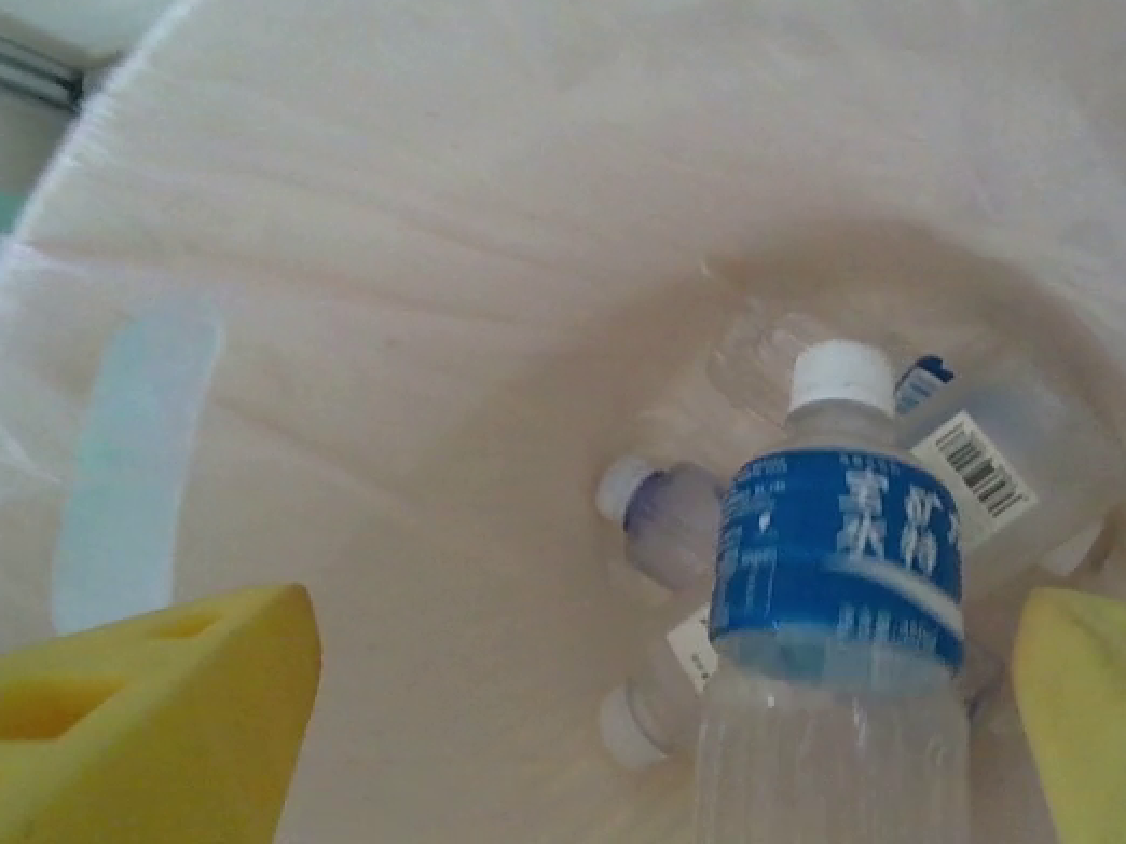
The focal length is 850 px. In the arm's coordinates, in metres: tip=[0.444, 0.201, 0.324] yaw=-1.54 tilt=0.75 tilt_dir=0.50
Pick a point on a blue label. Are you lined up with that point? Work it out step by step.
Blue label: at (838, 564)
Where the gripper would land if it went straight down: (853, 556)
Error right in the picture: about -0.003 m
Error up in the picture: about -0.002 m
Picture right, in the arm's axes = (cos(yaw), sin(yaw)) = (cos(-1.54), sin(-1.54)) = (0.031, -1.000)
Picture up, in the arm's axes = (-sin(yaw), cos(yaw)) = (1.000, 0.031)
Move = error right * picture right + error up * picture up = -0.003 * (0.031, -1.000) + (-0.002) * (1.000, 0.031) = (-0.002, 0.003) m
Goal = tip + move = (0.444, 0.201) + (-0.002, 0.003) = (0.442, 0.204) m
Distance to move = sqrt((-0.002)^2 + 0.003^2) = 0.004 m
Lined up (within 0.02 m)? 0.004 < 0.02, so yes
